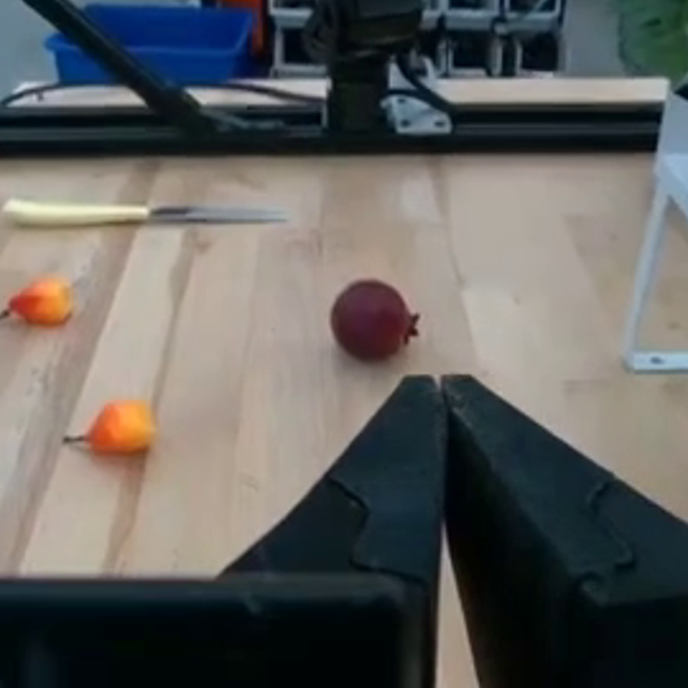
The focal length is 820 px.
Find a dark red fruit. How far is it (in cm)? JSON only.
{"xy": [375, 322], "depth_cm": 48.3}
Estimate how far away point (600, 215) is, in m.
0.652
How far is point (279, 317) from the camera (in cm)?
53.7
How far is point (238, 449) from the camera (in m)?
0.439
